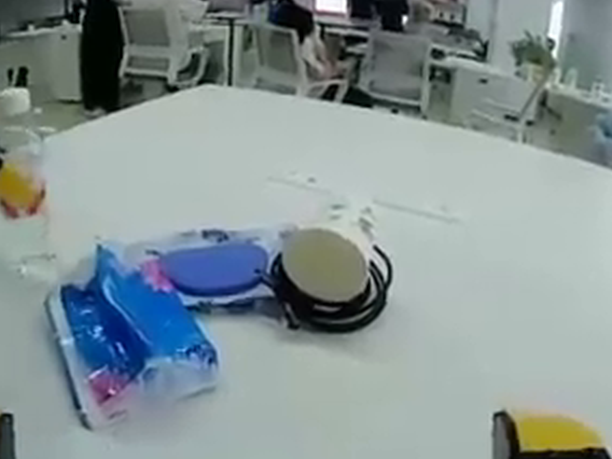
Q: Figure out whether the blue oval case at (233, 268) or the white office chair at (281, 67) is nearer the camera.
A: blue oval case
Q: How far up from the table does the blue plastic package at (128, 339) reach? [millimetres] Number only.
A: 48
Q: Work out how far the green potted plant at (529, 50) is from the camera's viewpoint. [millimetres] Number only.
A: 2853
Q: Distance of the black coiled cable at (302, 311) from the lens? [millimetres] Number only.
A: 365
